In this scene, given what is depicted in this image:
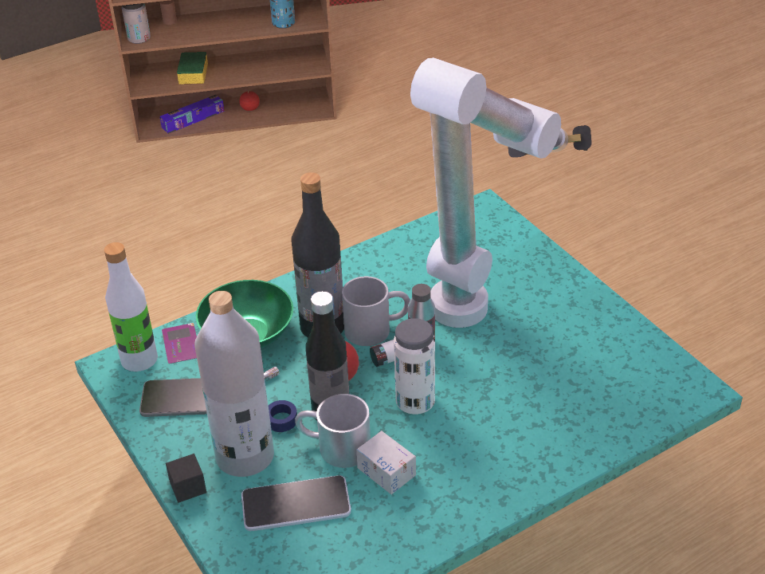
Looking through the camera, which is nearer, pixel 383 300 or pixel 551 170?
pixel 383 300

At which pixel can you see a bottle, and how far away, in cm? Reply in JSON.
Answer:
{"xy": [316, 256], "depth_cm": 183.5}

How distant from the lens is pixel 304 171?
11.059ft

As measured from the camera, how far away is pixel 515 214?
2.194m

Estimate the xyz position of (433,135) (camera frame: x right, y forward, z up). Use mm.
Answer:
(74, 1731, 222)

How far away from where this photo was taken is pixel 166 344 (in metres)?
1.955

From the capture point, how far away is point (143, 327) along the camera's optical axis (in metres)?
1.863

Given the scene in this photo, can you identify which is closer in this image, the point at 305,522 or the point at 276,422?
the point at 305,522

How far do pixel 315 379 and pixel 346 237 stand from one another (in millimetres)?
1410

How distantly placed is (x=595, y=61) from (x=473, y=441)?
2.278m

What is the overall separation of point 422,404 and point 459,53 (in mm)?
2252

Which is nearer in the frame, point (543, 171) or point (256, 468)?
point (256, 468)

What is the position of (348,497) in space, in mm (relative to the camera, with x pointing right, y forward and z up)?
(-48, 1697, -301)

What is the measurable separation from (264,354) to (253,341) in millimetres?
330

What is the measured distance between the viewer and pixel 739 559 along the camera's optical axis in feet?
7.660

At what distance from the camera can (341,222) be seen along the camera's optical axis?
3188 millimetres

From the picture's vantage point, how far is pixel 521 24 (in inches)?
156.48

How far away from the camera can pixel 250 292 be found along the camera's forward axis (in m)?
2.002
